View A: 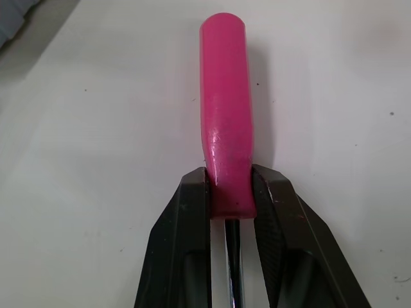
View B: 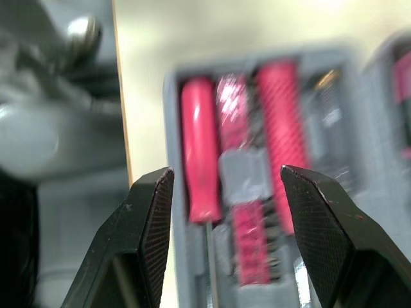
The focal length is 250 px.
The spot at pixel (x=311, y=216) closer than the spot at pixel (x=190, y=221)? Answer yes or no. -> yes
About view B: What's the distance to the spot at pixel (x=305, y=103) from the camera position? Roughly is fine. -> 16 cm
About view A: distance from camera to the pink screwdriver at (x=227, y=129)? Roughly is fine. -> 9 cm
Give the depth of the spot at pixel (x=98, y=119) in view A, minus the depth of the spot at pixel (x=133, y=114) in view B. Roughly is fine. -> -8 cm
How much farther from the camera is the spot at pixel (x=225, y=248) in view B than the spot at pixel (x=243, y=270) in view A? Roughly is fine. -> 6 cm
